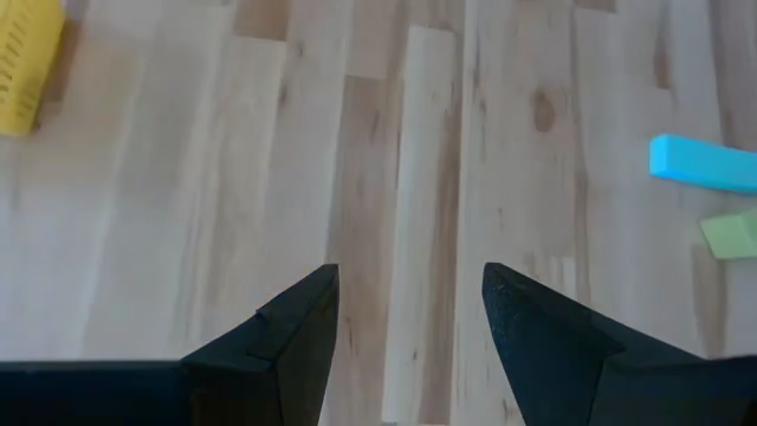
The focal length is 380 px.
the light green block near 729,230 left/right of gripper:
Right.
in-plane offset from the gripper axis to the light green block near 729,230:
Right: 24.2 cm, down: 4.8 cm.
